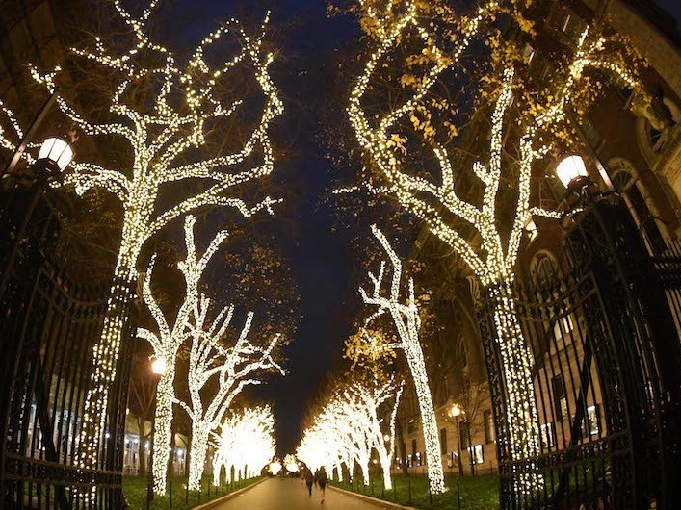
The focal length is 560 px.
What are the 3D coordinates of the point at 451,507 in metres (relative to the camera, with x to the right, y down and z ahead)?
(2.99, 6.87, 15.52)

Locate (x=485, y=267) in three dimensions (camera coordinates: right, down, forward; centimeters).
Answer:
(279, 25, 1107)

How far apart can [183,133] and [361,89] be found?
432 centimetres

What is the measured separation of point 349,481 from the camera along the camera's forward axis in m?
50.2

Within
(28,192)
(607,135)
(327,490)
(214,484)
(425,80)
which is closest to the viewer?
(28,192)

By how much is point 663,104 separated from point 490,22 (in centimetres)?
841

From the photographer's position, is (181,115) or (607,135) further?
(607,135)

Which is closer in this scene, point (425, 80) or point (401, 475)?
point (425, 80)

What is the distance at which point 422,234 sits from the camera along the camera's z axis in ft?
88.0

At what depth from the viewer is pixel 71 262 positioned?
16.3m

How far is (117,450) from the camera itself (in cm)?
783

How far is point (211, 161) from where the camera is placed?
43.0 ft

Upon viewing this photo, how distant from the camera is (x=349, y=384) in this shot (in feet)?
150

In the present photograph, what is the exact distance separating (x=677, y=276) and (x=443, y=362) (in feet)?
116

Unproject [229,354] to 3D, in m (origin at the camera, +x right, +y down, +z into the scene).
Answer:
(-4.94, 4.44, 24.76)

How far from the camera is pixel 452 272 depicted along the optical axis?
1332 inches

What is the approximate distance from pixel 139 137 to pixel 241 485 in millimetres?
37587

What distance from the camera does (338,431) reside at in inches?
1888

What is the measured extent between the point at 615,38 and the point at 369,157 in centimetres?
618

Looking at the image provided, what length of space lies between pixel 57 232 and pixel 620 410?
688 cm

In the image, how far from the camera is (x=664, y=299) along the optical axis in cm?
659

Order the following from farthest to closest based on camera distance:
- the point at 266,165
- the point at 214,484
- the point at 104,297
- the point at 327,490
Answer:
1. the point at 327,490
2. the point at 214,484
3. the point at 266,165
4. the point at 104,297

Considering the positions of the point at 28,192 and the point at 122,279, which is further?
the point at 122,279
